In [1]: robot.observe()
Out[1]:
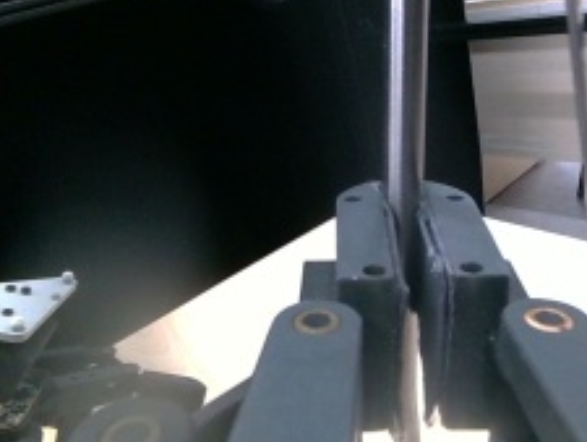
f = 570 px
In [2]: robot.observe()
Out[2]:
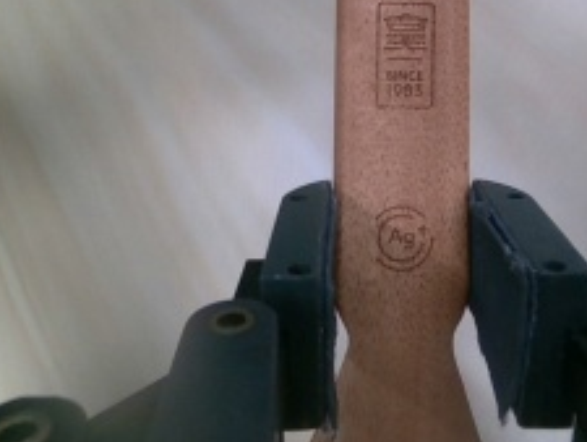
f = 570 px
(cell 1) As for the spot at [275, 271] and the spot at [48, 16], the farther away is the spot at [48, 16].
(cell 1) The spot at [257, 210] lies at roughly 5 feet from the camera.
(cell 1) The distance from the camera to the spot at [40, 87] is 4 feet.
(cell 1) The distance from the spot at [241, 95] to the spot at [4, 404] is 4 feet.
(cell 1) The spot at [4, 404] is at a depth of 1 foot.
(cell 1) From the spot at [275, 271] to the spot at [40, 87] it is 3 feet.
